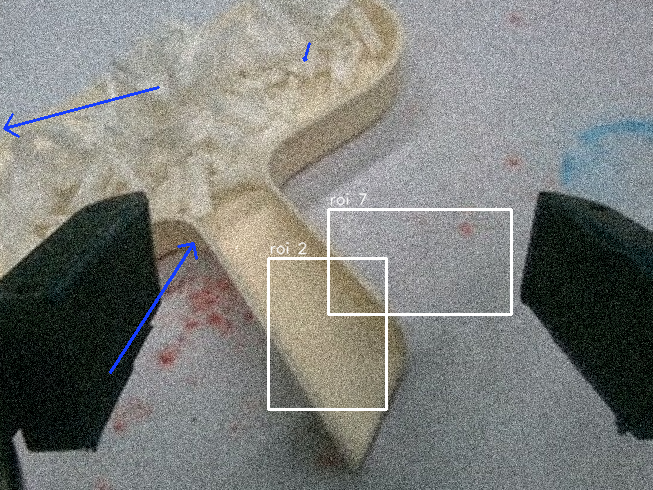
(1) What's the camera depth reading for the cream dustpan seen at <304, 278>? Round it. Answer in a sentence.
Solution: The camera's distance to the cream dustpan seen at <304, 278> comes out to 0.15 meters.
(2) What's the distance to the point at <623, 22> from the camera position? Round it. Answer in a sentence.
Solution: The depth of the point at <623, 22> is 0.19 meters.
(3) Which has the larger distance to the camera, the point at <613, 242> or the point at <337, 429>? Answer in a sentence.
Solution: Out of the point at <613, 242> and the point at <337, 429>, the one further from the camera is the point at <337, 429>.
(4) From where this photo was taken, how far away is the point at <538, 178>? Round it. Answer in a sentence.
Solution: The point at <538, 178> has a depth from the camera of 0.16 meters.
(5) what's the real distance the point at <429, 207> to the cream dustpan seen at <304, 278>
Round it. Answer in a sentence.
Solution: The Euclidean distance from the point at <429, 207> to the cream dustpan seen at <304, 278> measures 0.04 meters.
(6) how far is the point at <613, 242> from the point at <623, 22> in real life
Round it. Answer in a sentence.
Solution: The vector from the point at <623, 22> to the point at <613, 242> has a length of 0.15 meters.
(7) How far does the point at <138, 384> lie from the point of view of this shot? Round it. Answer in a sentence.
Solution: Measured from the camera, the point at <138, 384> is 0.14 meters away.
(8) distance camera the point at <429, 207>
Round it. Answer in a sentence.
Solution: The depth of the point at <429, 207> is 0.16 meters.
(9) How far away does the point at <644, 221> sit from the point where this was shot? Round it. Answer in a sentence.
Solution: The estimated depth of the point at <644, 221> from the camera is 0.15 meters.
